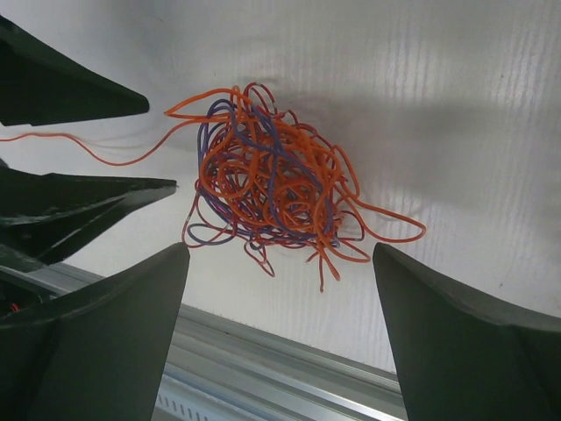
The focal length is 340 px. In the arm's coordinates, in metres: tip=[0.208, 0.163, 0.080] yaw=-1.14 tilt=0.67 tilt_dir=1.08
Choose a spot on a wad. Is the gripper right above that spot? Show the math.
Wad: pixel (267, 184)
Where the gripper would land: (309, 224)
Gap right in the picture ≈ -0.018 m
Gap up in the picture ≈ 0.023 m
Picture right, in the arm's axes = (cos(yaw), sin(yaw)) = (cos(-1.14), sin(-1.14)) = (0.418, -0.909)
Picture up, in the arm's axes = (-sin(yaw), cos(yaw)) = (0.909, 0.418)
Move = gap right × picture right + gap up × picture up = -0.018 × (0.418, -0.909) + 0.023 × (0.909, 0.418) = (0.013, 0.026) m
New position = tip + move = (0.208, 0.163) + (0.013, 0.026) = (0.221, 0.189) m
Length of the move = √(0.013² + 0.026²) = 0.029 m
Lined up (within 0.02 m)? 0.029 ≥ 0.02, so no
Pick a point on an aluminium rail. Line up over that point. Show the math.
Aluminium rail: pixel (288, 351)
Where the gripper would land: (309, 224)
Gap right in the picture ≈ -0.030 m
Gap up in the picture ≈ -0.132 m
Picture right, in the arm's axes = (cos(yaw), sin(yaw)) = (cos(-1.14), sin(-1.14)) = (0.418, -0.909)
Picture up, in the arm's axes = (-sin(yaw), cos(yaw)) = (0.909, 0.418)
Move = gap right × picture right + gap up × picture up = -0.030 × (0.418, -0.909) + (-0.132) × (0.909, 0.418) = (-0.133, -0.028) m
New position = tip + move = (0.208, 0.163) + (-0.133, -0.028) = (0.075, 0.135) m
Length of the move = √((-0.133)² + (-0.028)²) = 0.136 m
Lined up already (within 0.02 m)? 0.136 ≥ 0.02, so no
